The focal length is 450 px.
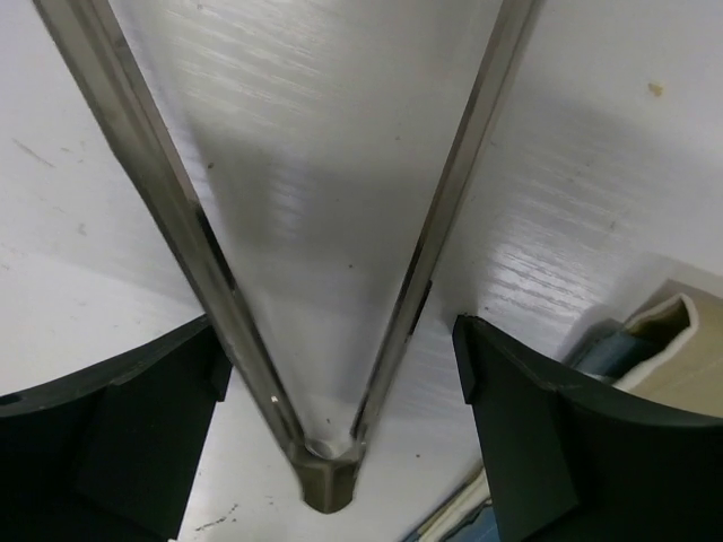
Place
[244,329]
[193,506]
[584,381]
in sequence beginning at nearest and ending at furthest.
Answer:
1. [584,381]
2. [244,329]
3. [193,506]

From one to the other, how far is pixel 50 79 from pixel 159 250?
0.052 meters

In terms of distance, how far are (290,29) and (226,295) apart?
0.081m

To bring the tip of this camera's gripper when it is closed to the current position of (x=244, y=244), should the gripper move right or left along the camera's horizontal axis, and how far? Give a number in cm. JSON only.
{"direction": "left", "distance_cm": 3.0}

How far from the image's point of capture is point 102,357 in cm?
16.7

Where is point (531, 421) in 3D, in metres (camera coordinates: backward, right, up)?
(-0.089, 0.034, -0.030)

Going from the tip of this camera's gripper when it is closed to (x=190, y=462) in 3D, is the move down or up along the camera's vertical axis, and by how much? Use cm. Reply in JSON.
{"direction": "down", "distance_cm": 3.5}

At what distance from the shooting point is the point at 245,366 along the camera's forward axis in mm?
161

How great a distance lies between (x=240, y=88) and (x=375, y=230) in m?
0.053

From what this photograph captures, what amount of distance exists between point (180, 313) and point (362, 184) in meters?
0.079

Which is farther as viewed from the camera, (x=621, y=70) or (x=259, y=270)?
(x=259, y=270)

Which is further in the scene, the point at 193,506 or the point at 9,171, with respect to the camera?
the point at 193,506

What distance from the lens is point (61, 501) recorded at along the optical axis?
71 millimetres

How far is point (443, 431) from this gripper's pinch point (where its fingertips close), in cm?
7.0

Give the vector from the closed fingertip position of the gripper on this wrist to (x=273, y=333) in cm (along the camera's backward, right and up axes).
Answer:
(-0.6, -2.5, -0.4)

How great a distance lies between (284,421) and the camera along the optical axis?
7.09 inches

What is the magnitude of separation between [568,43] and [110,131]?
11.8cm

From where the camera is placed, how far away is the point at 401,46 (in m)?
0.104

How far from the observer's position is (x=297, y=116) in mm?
114

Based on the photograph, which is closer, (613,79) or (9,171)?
(613,79)

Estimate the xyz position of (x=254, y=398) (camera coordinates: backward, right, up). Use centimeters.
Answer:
(-17.4, -4.2, -4.8)

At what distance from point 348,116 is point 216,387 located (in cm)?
9.1

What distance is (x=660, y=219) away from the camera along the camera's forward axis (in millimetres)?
125

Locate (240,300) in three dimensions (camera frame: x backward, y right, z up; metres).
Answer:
(-0.148, -0.040, -0.009)

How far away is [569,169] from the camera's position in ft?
0.389

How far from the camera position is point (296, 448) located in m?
0.189

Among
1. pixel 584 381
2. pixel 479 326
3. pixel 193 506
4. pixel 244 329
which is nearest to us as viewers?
pixel 584 381
